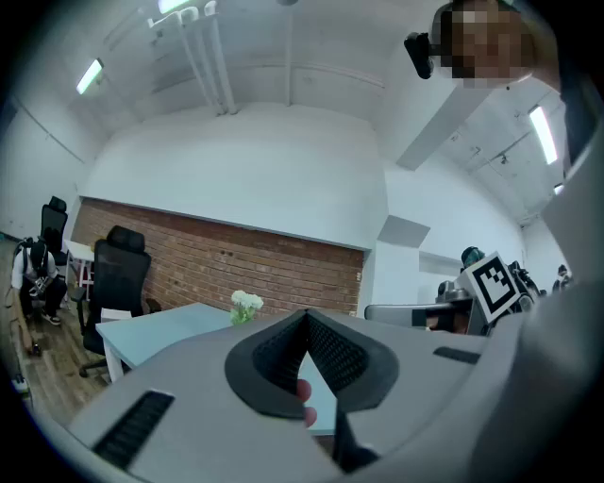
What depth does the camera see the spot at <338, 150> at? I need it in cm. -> It's roughly 123.0cm from the lens.
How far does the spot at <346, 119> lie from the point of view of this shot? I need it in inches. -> Estimated at 55.4in.
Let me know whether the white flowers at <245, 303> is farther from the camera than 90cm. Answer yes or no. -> no
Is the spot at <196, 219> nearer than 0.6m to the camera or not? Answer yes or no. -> no
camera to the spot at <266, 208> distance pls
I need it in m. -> 1.030m or so.
